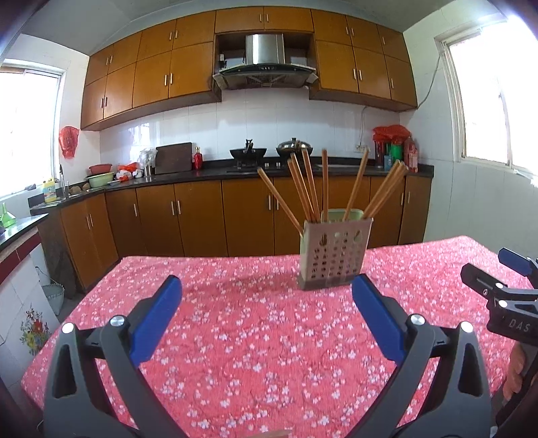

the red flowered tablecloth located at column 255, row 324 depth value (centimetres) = 30.0
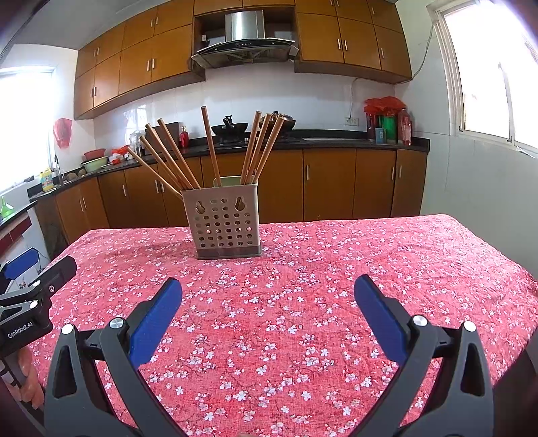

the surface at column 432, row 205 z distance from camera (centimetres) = 140.0
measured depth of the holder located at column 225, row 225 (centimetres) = 36.1
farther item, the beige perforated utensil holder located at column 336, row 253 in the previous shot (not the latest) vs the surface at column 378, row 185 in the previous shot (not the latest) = surface at column 378, row 185 in the previous shot (not the latest)
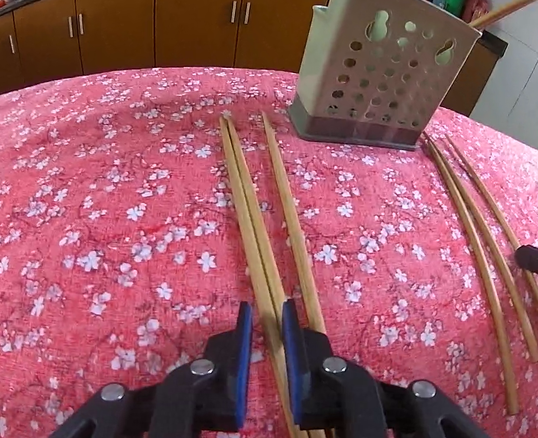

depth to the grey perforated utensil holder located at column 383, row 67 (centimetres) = 18.8
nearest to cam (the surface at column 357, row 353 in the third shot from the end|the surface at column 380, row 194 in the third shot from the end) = surface at column 357, row 353 in the third shot from the end
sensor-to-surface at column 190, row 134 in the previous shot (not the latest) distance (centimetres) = 188.2
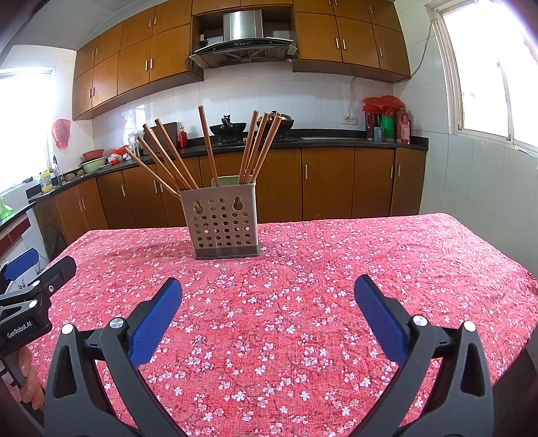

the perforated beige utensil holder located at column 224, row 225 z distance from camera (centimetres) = 36.0
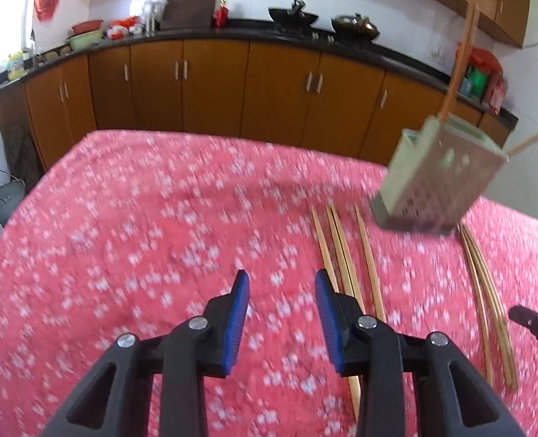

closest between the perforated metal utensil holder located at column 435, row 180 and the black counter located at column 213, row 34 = perforated metal utensil holder
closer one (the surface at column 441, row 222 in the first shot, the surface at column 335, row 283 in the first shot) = surface at column 335, row 283 in the first shot
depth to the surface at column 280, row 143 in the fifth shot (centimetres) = 145.2
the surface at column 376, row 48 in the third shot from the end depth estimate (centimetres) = 17.4
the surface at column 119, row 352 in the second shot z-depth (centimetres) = 4.6
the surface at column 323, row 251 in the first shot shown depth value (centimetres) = 35.8
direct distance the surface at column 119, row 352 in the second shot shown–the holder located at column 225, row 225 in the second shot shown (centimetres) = 31.7
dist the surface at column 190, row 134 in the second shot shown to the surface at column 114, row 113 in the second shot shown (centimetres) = 115.5
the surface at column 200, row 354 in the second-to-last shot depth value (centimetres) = 19.4
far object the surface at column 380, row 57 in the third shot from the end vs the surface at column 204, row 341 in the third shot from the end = surface at column 380, row 57 in the third shot from the end
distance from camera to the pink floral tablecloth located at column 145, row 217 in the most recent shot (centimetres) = 22.7
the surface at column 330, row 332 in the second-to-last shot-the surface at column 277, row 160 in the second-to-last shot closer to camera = surface at column 330, row 332 in the second-to-last shot
